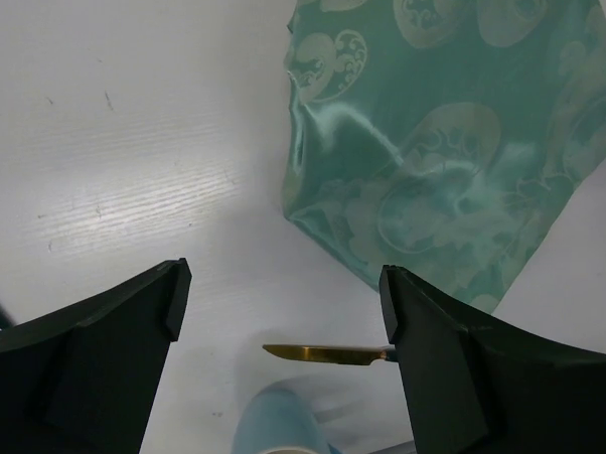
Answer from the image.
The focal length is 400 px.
Farther one, the spot at (90, 344) or the spot at (22, 179)?
spot at (22, 179)
Does the spot at (464, 8) fall at a range of less than 5.3 in from the camera?
No
the spot at (336, 38) further from lens than the spot at (84, 273)
No
How far is the spot at (464, 8) away from the spot at (292, 193)? Use inches. Digits only.
7.4
Compute the depth of the spot at (458, 404) in camera coordinates. Use inches. Digits only.
3.3
